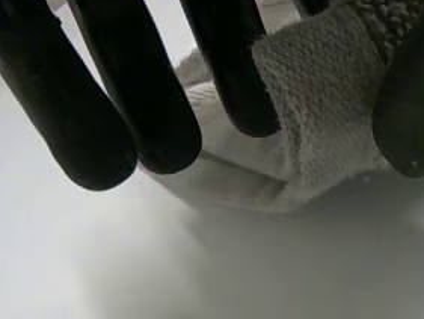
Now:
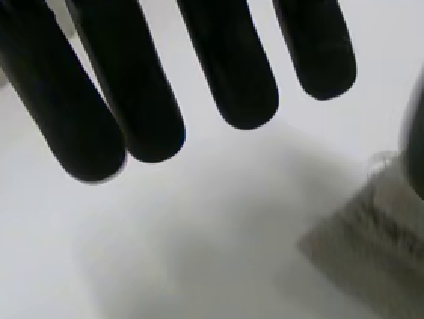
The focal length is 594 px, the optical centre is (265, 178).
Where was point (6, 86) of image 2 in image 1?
out of view
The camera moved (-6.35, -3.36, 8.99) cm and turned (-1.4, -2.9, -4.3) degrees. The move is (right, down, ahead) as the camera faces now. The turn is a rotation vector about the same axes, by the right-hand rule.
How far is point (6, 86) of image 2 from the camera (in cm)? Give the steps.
Match in image 1: out of view, so can't triangulate
Depth by eye ~ 52.6 cm
